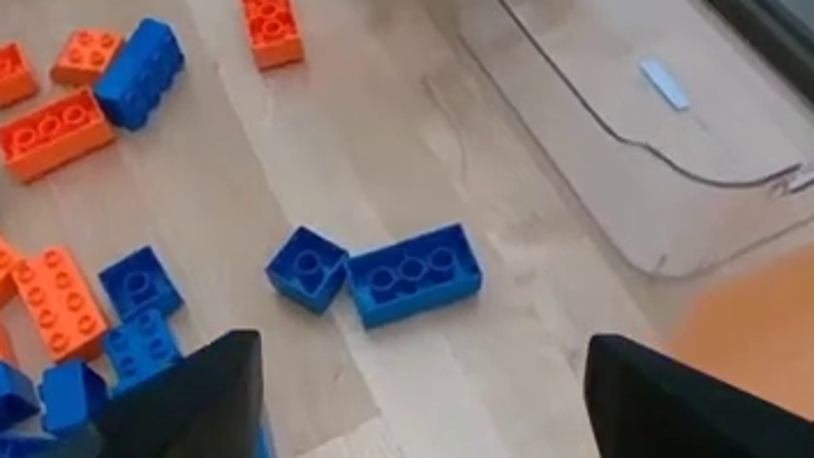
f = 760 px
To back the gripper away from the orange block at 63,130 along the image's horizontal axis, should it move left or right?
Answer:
right
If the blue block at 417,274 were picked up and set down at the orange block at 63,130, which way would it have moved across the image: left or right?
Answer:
left
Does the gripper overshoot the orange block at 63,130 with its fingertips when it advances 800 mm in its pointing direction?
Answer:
yes
